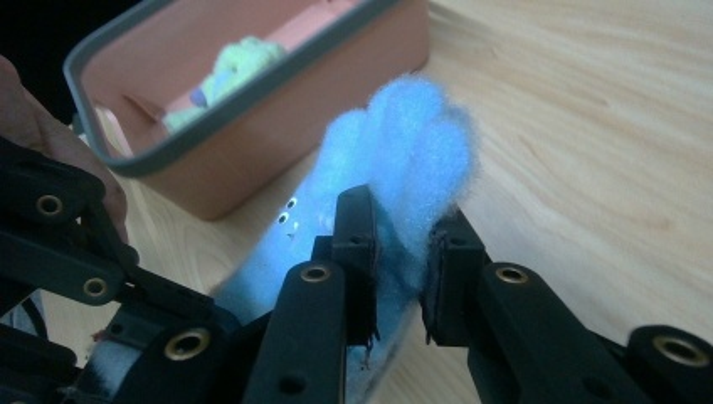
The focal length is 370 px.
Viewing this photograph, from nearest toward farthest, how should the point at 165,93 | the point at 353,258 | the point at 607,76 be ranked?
the point at 353,258, the point at 607,76, the point at 165,93

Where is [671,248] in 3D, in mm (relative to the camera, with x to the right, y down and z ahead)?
(168, 24, 192)

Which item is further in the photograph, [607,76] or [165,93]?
[165,93]

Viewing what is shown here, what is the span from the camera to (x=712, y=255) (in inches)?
7.33

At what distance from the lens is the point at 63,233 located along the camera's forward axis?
0.283 feet

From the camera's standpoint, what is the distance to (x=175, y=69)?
360mm

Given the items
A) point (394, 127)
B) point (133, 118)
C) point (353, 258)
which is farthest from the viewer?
point (133, 118)

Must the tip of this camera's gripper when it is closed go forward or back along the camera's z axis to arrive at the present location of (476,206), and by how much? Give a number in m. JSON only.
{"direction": "forward", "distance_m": 0.121}

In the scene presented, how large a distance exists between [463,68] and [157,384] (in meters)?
0.31

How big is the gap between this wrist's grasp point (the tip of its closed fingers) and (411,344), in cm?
11.6

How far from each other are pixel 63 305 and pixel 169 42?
9.63 inches

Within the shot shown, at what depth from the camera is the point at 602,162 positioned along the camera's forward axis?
8.90 inches

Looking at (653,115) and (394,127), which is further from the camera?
(653,115)

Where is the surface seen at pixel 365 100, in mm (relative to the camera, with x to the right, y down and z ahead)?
(9, -82, 292)

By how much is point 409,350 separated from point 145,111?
13.13 inches

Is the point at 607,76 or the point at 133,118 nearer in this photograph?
the point at 607,76

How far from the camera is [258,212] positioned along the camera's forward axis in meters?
0.28

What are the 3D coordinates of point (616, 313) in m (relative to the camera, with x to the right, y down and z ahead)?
(0.133, 0.056, 0.184)

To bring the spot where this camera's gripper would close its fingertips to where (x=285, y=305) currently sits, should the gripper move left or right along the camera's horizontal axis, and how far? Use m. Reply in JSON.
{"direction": "left", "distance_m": 0.021}

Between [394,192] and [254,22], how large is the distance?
358mm

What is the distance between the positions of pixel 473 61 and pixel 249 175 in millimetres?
202

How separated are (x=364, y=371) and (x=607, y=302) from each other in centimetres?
16.6

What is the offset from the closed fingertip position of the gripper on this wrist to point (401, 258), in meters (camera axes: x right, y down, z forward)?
(0.002, 0.005, -0.024)

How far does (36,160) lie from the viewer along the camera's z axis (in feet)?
0.27

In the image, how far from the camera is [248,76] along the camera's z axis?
0.942 ft

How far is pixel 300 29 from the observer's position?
1.262 ft

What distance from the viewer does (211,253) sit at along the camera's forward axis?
27.0 cm
